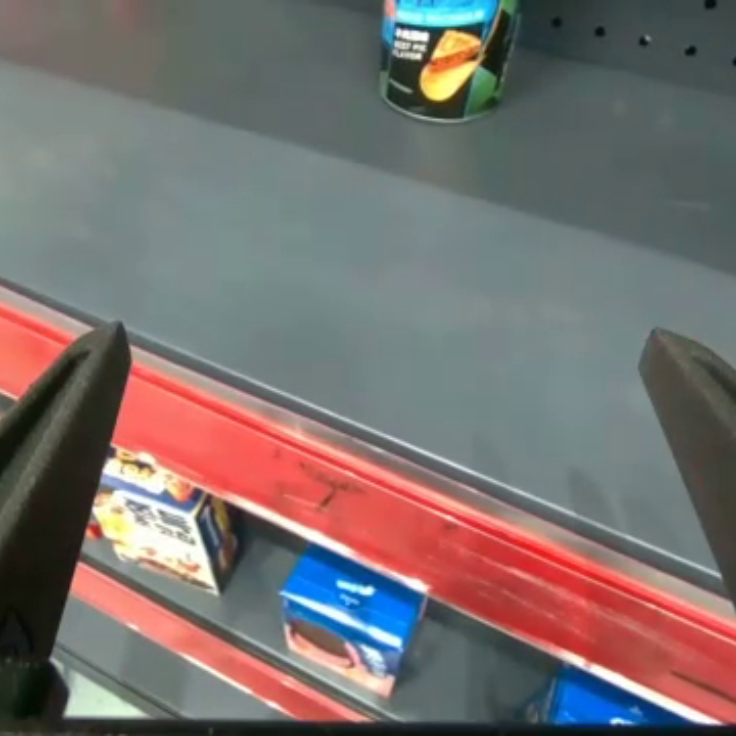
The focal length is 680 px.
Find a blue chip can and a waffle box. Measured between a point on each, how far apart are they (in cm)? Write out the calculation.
Blue chip can: at (448, 37), depth ≈ 33.0 cm
Waffle box: at (352, 614), depth ≈ 46.5 cm
Difference in the image plane ≈ 33.6 cm
Depth difference = 46.5 - 33.0 = 13.5 cm
Straight-line distance = sqrt(difference in the image plane^2 + depth difference^2) = sqrt(33.6^2 + 13.5^2) = 36.2 cm
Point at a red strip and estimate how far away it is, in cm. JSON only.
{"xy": [512, 579], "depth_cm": 25.1}
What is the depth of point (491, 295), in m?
0.298
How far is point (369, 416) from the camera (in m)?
0.255
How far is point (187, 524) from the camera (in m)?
0.522
